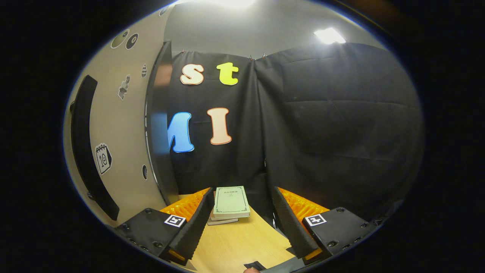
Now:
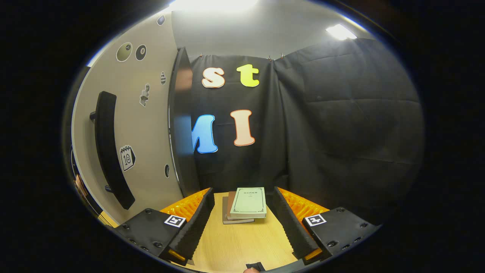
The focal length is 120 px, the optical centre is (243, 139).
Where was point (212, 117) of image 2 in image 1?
[188, 115]
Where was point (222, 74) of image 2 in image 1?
[201, 71]
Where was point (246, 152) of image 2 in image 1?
[223, 151]
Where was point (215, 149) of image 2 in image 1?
[191, 148]
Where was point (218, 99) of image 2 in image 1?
[195, 96]
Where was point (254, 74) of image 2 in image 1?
[233, 72]
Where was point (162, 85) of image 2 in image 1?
[142, 78]
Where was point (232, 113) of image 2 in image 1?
[208, 111]
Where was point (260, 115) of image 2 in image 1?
[237, 113]
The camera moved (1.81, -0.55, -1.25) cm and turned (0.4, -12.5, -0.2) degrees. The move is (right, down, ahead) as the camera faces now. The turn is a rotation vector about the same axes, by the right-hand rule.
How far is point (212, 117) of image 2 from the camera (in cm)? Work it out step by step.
Match in image 1: (188, 115)
Lens distortion: too large to triangulate
Depth ~ 80.7 cm
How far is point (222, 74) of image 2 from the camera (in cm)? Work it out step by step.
Match in image 1: (201, 71)
Lens distortion: too large to triangulate
Depth ~ 82.9 cm
